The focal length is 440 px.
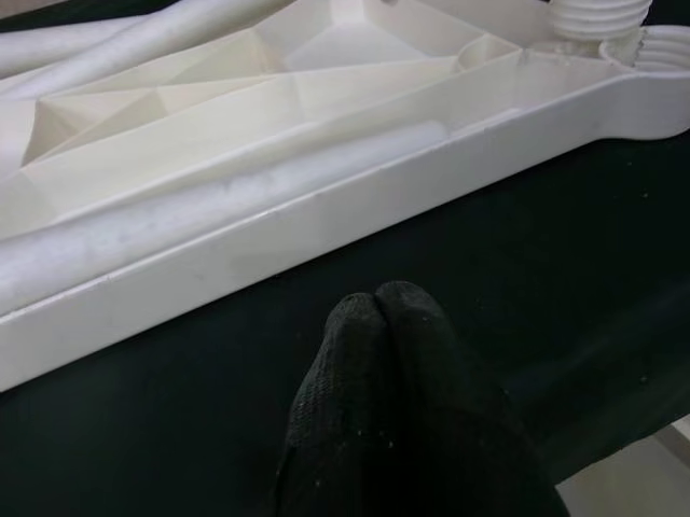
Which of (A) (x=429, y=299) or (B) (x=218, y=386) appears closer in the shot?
(A) (x=429, y=299)

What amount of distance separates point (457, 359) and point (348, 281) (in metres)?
0.10

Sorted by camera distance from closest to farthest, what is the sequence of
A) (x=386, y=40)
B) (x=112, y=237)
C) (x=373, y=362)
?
(x=373, y=362) → (x=112, y=237) → (x=386, y=40)

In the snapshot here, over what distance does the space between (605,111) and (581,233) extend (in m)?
0.06

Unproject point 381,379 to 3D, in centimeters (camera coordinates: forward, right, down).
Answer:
(6.6, 0.5, 1.8)

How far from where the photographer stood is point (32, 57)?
1.030 feet

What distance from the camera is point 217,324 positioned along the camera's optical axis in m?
0.16

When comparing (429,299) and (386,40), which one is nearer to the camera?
(429,299)

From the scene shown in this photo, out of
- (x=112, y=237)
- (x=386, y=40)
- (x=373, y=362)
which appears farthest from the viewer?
(x=386, y=40)

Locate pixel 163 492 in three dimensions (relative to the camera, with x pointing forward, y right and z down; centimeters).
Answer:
(12.4, -5.2, 6.7)

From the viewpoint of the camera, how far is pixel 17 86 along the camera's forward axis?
0.30m

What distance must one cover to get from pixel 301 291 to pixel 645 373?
11.8 centimetres

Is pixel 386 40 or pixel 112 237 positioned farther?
pixel 386 40

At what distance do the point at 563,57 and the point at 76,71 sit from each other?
303mm

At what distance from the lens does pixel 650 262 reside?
0.15 meters

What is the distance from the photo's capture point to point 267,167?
0.15 meters

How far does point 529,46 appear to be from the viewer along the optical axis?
0.757 ft

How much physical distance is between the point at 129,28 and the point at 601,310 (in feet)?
1.15

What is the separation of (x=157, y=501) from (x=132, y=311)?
63 mm

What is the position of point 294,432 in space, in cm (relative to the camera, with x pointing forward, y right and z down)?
(6.2, -0.8, 2.5)

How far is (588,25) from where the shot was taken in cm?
18.8

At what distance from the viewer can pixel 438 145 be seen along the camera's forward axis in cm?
16.4

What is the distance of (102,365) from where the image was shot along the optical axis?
0.15m
